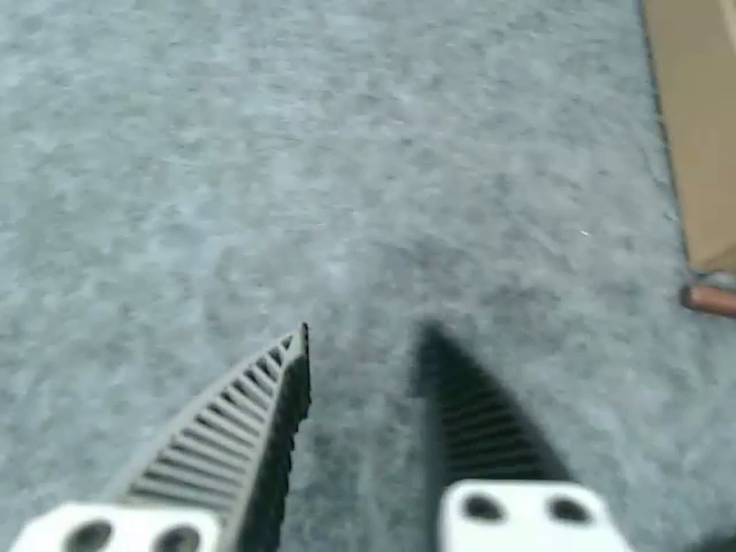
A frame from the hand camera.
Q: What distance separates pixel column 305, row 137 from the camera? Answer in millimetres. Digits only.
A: 181
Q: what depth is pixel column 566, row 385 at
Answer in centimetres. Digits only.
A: 17
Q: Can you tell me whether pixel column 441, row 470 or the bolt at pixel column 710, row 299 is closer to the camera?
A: pixel column 441, row 470
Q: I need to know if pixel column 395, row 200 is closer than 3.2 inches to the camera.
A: no
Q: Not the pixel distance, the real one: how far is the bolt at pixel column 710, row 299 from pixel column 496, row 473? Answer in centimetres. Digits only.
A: 14
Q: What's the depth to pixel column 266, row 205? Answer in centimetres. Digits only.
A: 17
